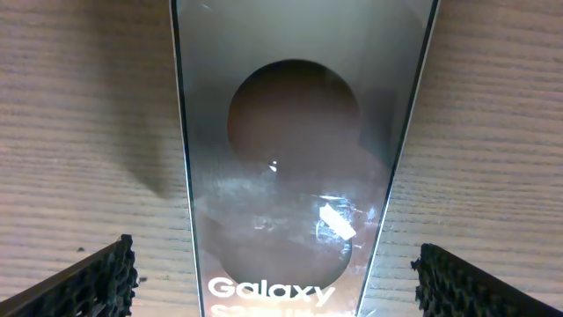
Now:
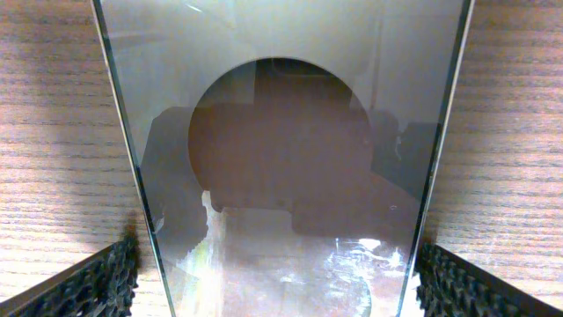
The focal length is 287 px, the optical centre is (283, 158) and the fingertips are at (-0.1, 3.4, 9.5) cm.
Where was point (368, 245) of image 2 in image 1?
[352, 201]
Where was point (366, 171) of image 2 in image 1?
[354, 145]
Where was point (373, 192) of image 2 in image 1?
[358, 161]
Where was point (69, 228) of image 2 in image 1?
[114, 158]
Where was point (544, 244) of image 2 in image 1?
[479, 209]
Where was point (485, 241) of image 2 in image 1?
[437, 206]
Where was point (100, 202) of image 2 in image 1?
[145, 140]
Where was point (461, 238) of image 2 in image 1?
[420, 202]
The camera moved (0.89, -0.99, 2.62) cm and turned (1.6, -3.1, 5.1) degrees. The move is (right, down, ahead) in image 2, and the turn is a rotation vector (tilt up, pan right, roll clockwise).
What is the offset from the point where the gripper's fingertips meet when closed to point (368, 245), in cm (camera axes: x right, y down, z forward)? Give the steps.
Same point in image 1: (352, 201)
Lens distortion: small
Corrected for the turn = (352, 201) rotated by (-1.6, 3.1, -5.1) degrees = (373, 203)
Disparity in y = 203 - 245 = -42 px
Pixels from centre = 203 - 158 = 45 px
Depth = (focal length × move down - pixels from centre × move ahead) / disparity = (287 × (-0.99) - 45 × 2.62) / (-42) = (-284.13 - 117.9) / (-42) = -402.03 / (-42) = 9.6 cm
Right of the camera = (x - centre x) × depth / focal length = (368 - 283) × 9.6 / 287 = 2.8 cm
Down from the camera = (y - centre y) × depth / focal length = (245 - 158) × 9.6 / 287 = 2.9 cm
Offset = (right, down, depth) - fingertips = (2.8, 2.9, 9.6) - (-0.1, 3.4, 9.5) = (2.9, -0.5, 0.1) cm
Between the fingers? maybe
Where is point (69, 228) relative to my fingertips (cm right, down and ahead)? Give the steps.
Same point in image 1: (114, 158)
Lens distortion: small
Corrected for the turn = (114, 158) rotated by (-1.6, 3.1, -5.1) degrees = (135, 180)
Disparity in x = 135 - 69 = 66 px
Pixels from centre = 135 - 283 = -148 px
Depth = (focal length × move right - pixels from centre × move ahead) / disparity = (287 × 0.89 - (-148) × 2.62) / 66 = (255.43 - (-387.76)) / 66 = 643.19 / 66 = 9.7 cm
Right of the camera = (x - centre x) × depth / focal length = (69 - 283) × 9.7 / 287 = -7.2 cm
Down from the camera = (y - centre y) × depth / focal length = (228 - 158) × 9.7 / 287 = 2.4 cm
Offset = (right, down, depth) - fingertips = (-7.2, 2.4, 9.7) - (-0.1, 3.4, 9.5) = (-7.1, -1.0, 0.2) cm
Between the fingers? no
